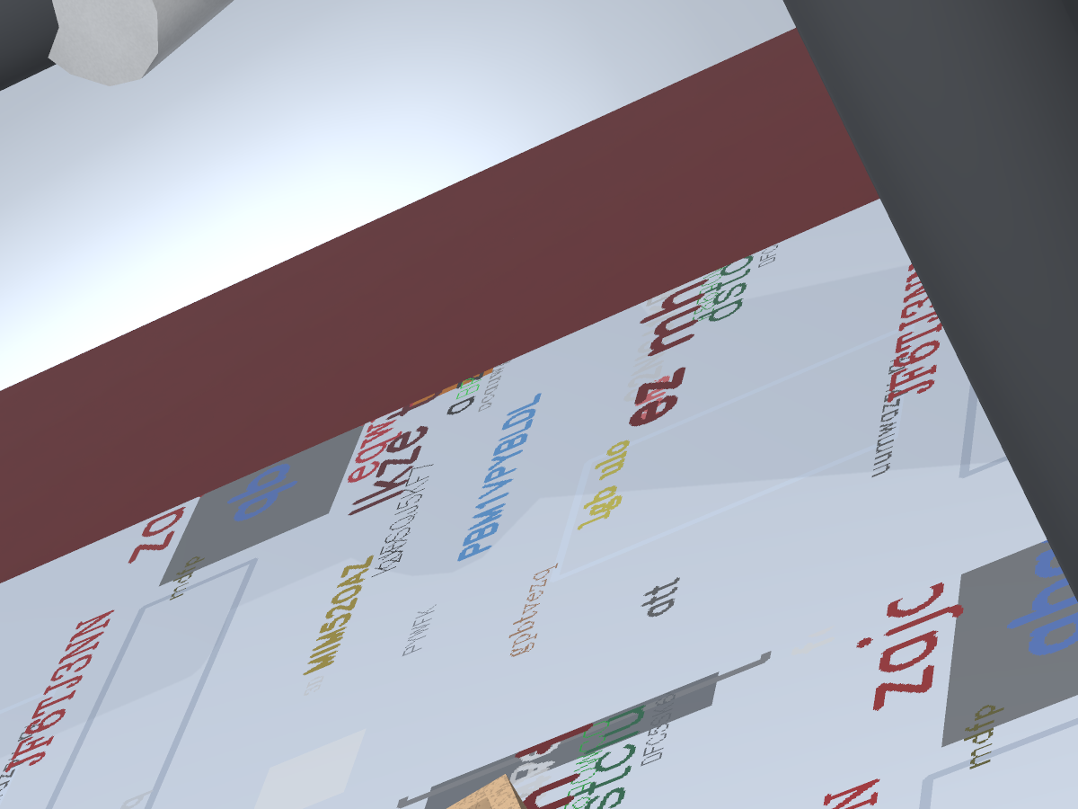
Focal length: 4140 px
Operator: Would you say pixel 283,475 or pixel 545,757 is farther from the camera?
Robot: pixel 283,475
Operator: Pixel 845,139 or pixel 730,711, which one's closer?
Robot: pixel 730,711
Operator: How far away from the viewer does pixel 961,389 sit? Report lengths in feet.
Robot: 4.4
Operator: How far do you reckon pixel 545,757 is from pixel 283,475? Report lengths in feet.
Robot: 1.2
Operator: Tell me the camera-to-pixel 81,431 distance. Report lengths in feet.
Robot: 16.8
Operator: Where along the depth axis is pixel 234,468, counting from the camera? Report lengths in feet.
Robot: 15.4
